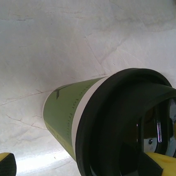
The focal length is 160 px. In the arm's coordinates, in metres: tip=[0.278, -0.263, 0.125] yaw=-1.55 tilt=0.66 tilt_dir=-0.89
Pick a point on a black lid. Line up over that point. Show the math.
Black lid: pixel (119, 124)
Going straight down, the gripper lands at: (76, 161)
Gap right in the image ~ 0.012 m
Gap up in the image ~ 0.024 m
Image right, in the arm's axes = (cos(yaw), sin(yaw)) = (cos(-1.55), sin(-1.55)) = (0.021, -1.000)
Image up, in the arm's axes = (-sin(yaw), cos(yaw)) = (1.000, 0.021)
Move = gap right * image right + gap up * image up = 0.012 * (0.021, -1.000) + 0.024 * (1.000, 0.021) = (0.024, -0.011) m
New position = tip + move = (0.278, -0.263) + (0.024, -0.011) = (0.302, -0.274) m
Distance to move = sqrt(0.024**2 + (-0.011)**2) = 0.026 m
Lined up already (within 0.02 m)? 0.026 >= 0.02, so no
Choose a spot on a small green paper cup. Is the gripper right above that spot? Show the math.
Small green paper cup: pixel (64, 113)
Going straight down, the gripper lands at: (76, 161)
Gap right in the image ~ 0.008 m (measured in the arm's xy plane; from this camera angle, the point appears left of the landing spot)
Gap up in the image ~ 0.023 m
Image right, in the arm's axes = (cos(yaw), sin(yaw)) = (cos(-1.55), sin(-1.55)) = (0.021, -1.000)
Image up, in the arm's axes = (-sin(yaw), cos(yaw)) = (1.000, 0.021)
Move = gap right * image right + gap up * image up = 0.008 * (0.021, -1.000) + 0.023 * (1.000, 0.021) = (0.023, -0.008) m
New position = tip + move = (0.278, -0.263) + (0.023, -0.008) = (0.301, -0.271) m
Distance to move = sqrt(0.023**2 + (-0.008)**2) = 0.024 m
Lined up (within 0.02 m)? 0.024 >= 0.02, so no
